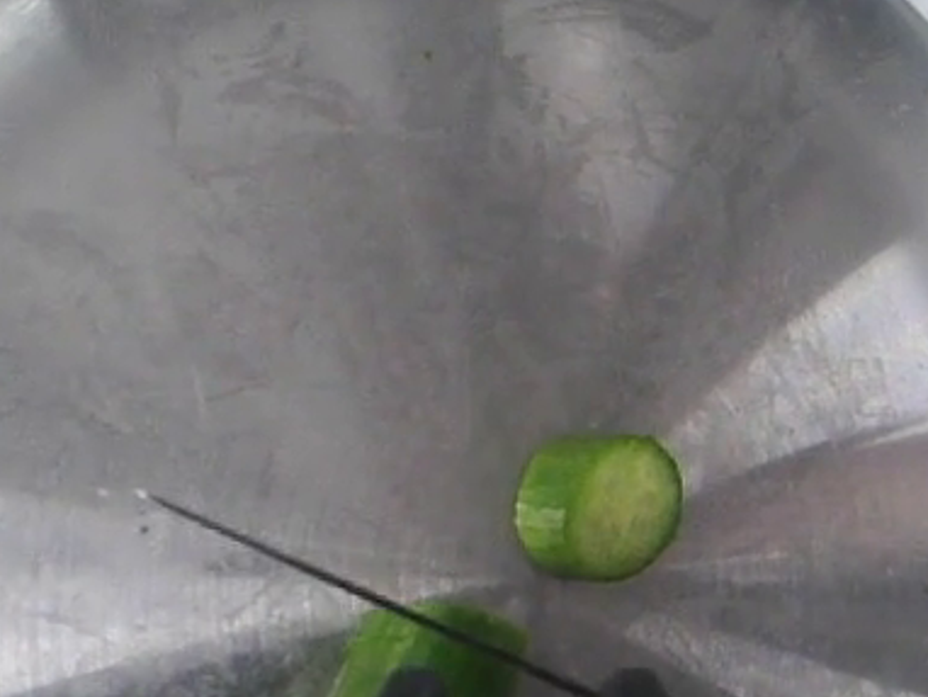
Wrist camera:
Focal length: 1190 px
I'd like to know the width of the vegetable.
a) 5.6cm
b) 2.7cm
b)
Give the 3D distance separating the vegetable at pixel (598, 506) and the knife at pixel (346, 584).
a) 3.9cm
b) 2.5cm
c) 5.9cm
a)
